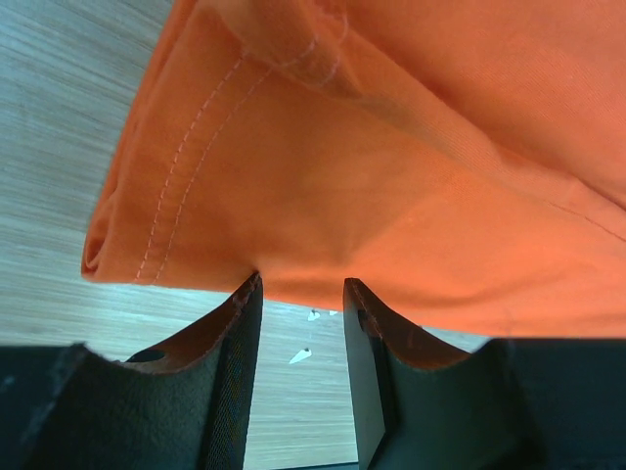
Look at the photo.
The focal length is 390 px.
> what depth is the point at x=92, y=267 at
Depth: 4.8 in.
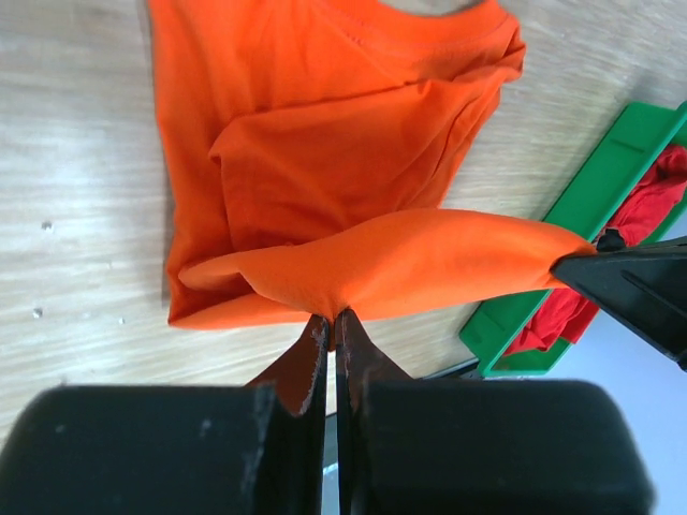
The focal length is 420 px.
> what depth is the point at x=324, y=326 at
Depth: 4.7 in.
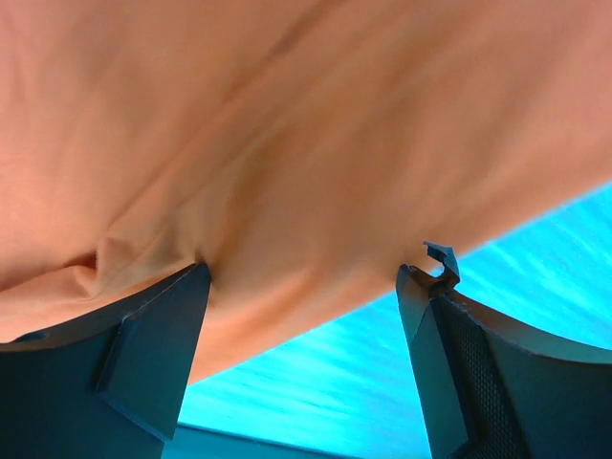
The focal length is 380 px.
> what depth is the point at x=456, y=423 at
Depth: 3.7 in.
